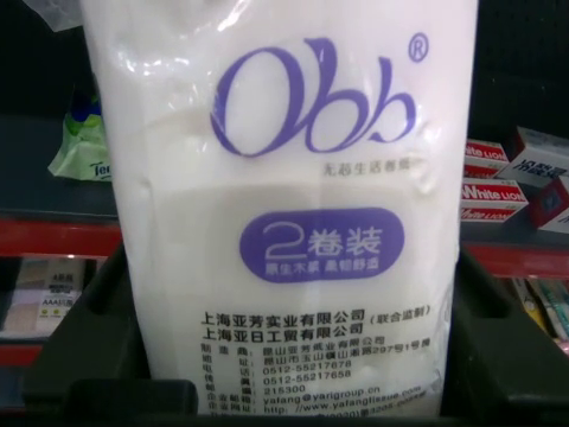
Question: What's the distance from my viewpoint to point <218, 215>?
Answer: Around 6.3 cm

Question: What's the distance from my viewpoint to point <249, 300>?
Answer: Around 6.8 cm

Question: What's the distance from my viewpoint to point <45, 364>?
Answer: Around 6.8 cm

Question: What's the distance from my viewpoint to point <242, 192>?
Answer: Around 6.1 cm

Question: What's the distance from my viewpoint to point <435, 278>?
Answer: Around 7.5 cm

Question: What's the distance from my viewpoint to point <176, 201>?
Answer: Around 6.2 cm

